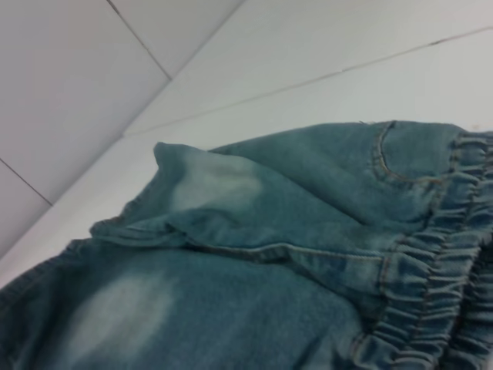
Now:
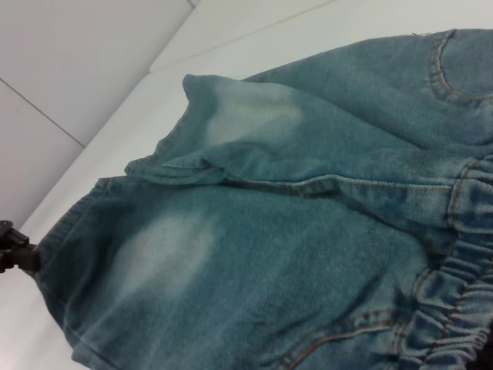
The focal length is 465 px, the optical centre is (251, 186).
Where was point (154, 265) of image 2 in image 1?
[111, 326]
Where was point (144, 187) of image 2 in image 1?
[108, 248]
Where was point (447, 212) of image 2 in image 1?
[378, 281]
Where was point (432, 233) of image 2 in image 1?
[367, 299]
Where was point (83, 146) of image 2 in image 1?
[50, 204]
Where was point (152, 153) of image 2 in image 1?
[118, 215]
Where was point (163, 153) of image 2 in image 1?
[129, 215]
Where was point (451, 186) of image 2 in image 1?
[382, 257]
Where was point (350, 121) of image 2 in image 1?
[303, 195]
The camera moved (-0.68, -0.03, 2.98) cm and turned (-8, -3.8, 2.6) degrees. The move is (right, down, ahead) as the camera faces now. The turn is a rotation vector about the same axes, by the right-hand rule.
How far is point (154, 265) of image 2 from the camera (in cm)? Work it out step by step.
In image 1: (111, 326)
Lens distortion: small
With the camera's turn undone = (111, 326) rotated by (8, 3.8, -2.6) degrees = (153, 261)
Parallax in y = 261 − 265 = -4 px, too small to triangulate
Estimated depth ≈ 43.3 cm
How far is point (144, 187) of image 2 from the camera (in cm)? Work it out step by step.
In image 1: (108, 248)
Lens distortion: small
With the camera's turn undone = (108, 248) rotated by (8, 3.8, -2.6) degrees = (144, 188)
Parallax in y = 188 − 187 = 1 px, too small to triangulate
Estimated depth ≈ 55.1 cm
